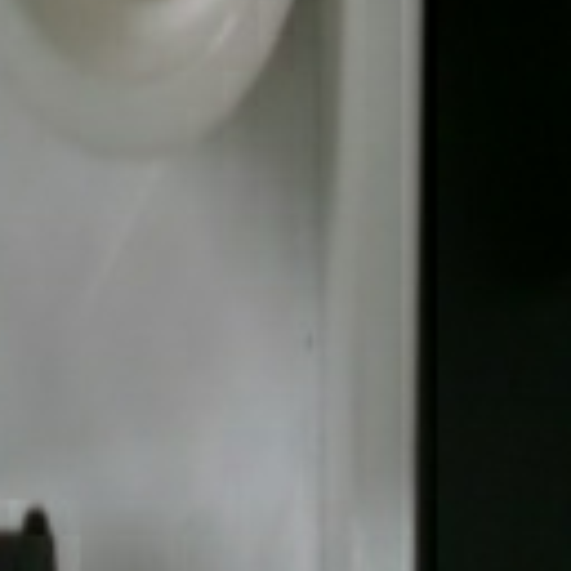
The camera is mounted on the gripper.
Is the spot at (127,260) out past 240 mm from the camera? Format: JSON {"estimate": false}
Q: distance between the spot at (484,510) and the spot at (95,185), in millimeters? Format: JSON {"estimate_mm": 68}
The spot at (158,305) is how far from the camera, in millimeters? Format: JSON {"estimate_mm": 104}
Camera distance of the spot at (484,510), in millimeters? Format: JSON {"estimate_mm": 116}
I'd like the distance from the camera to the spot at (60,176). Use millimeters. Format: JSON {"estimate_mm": 99}
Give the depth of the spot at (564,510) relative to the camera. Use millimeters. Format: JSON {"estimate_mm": 117}
